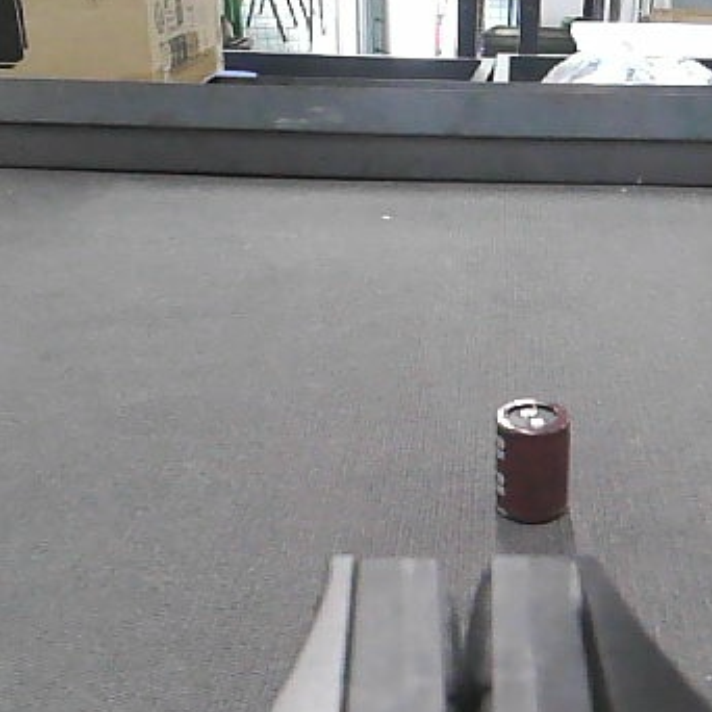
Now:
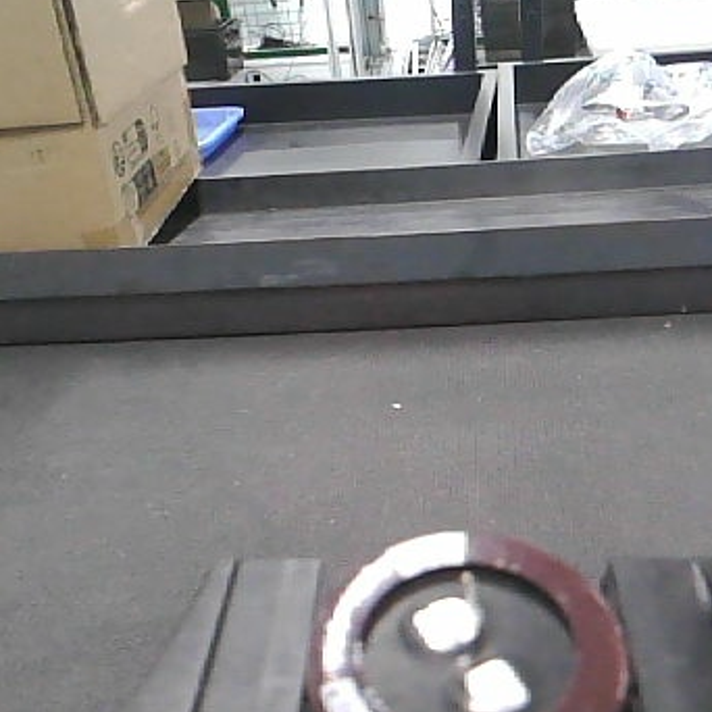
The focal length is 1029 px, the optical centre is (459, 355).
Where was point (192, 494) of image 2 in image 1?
[207, 252]
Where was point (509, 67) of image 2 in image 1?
[506, 57]
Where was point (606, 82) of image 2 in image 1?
[594, 66]
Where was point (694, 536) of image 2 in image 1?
[625, 292]
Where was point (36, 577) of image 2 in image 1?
[73, 284]
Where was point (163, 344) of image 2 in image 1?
[183, 176]
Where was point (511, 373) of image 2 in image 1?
[485, 207]
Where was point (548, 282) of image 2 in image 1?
[524, 145]
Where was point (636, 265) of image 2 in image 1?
[600, 134]
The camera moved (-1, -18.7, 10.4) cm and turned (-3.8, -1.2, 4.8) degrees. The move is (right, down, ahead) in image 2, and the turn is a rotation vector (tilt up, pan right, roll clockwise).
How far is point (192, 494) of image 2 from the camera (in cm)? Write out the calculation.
Same point in image 1: (207, 252)
Lens distortion: small
Corrected for the turn = (207, 252) rotated by (3.8, 1.2, -4.8) degrees = (217, 204)
Shift in y = 204 - 494 = -290 px
Pixels from centre = 204 - 355 = -151 px
Depth = (focal length * move down - pixels from centre * move ahead) / shift = (1029 * (-18.7) - (-151) * 10.4) / (-290) = (-19242.3 - (-1570.4)) / (-290) = -17671.9 / (-290) = 60.9 cm
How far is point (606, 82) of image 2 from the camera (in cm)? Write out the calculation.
Same point in image 1: (594, 66)
Lens distortion: small
Corrected for the turn = (594, 66) rotated by (3.8, 1.2, -4.8) degrees = (591, -22)
Shift in y = -22 - 82 = -104 px
Pixels from centre = -22 - 355 = -377 px
Depth = (focal length * move down - pixels from centre * move ahead) / shift = (1029 * (-18.7) - (-377) * 10.4) / (-104) = (-19242.3 - (-3920.8)) / (-104) = -15321.5 / (-104) = 147.3 cm
